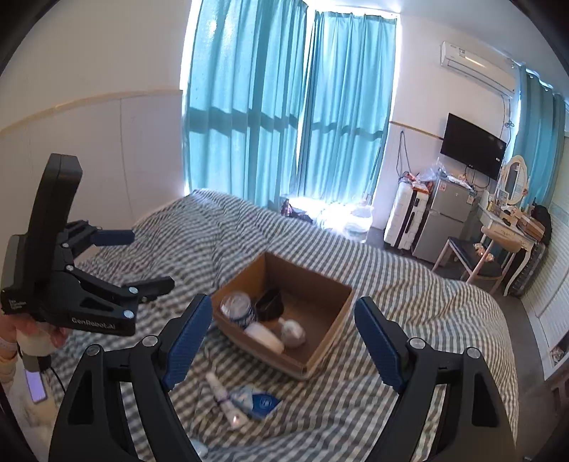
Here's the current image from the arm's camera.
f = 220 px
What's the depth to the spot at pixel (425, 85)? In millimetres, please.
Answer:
In this image, the depth of the spot at pixel (425, 85) is roughly 1400 mm.
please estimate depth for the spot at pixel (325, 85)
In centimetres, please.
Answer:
The z-distance from the camera to the spot at pixel (325, 85) is 191.3 cm.
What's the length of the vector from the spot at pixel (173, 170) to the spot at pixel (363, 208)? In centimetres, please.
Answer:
The spot at pixel (363, 208) lies at a distance from the spot at pixel (173, 170) of about 145.8 cm.
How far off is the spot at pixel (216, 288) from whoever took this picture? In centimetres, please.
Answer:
Along the camera's viewing axis, the spot at pixel (216, 288) is 52.0 cm out.
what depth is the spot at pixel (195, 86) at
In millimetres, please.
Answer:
Seen from the camera, the spot at pixel (195, 86) lies at a depth of 904 mm.
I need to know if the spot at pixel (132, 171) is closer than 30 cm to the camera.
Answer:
Nope
